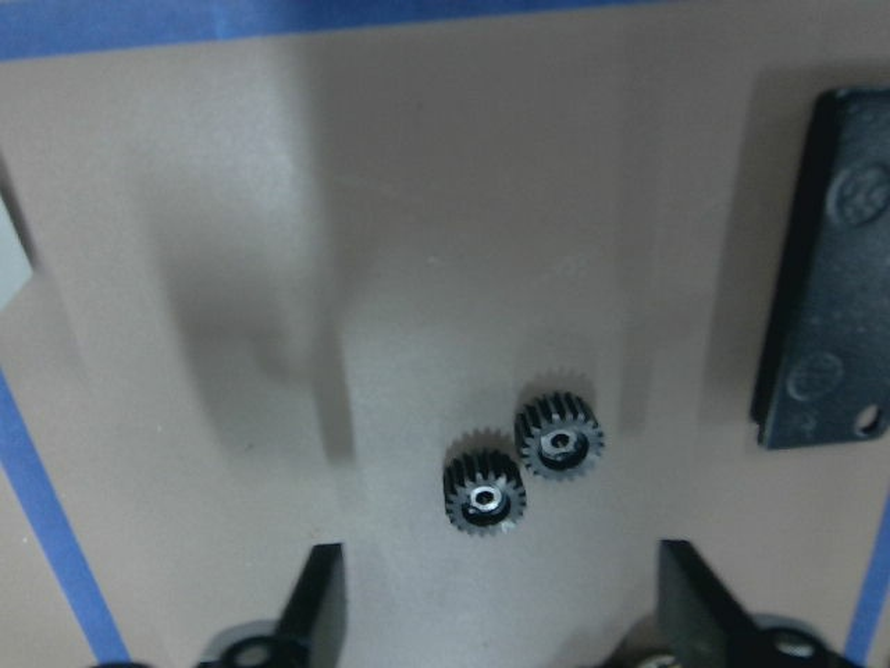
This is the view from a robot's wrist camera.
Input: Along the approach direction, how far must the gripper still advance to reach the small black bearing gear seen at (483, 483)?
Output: 0.009 meters
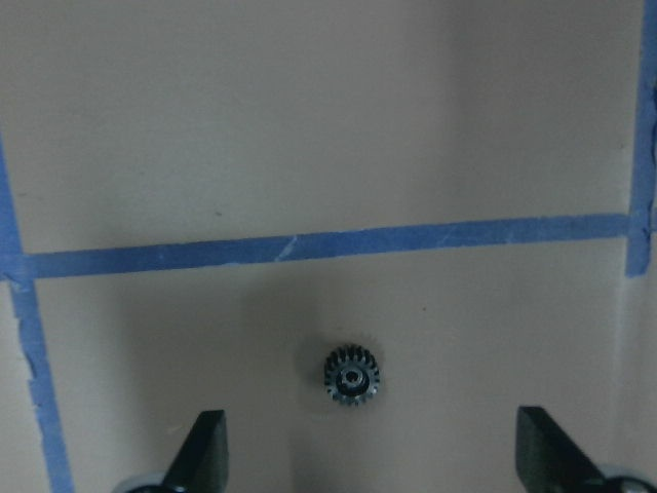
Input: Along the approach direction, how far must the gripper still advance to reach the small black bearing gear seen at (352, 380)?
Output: 0.032 meters
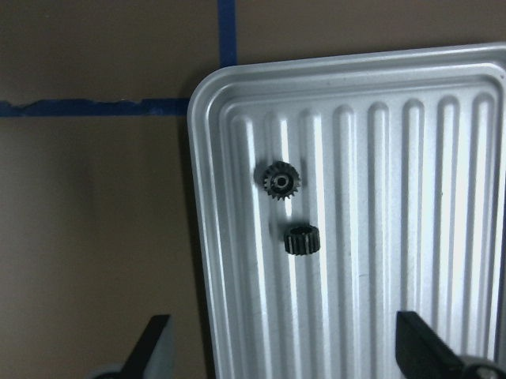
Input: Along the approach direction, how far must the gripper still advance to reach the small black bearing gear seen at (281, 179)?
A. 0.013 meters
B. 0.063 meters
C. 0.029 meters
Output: B. 0.063 meters
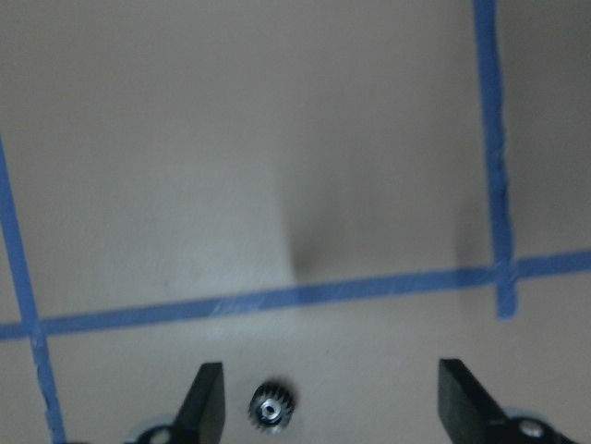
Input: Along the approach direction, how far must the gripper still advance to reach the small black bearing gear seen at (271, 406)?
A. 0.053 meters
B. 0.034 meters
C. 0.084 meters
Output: A. 0.053 meters
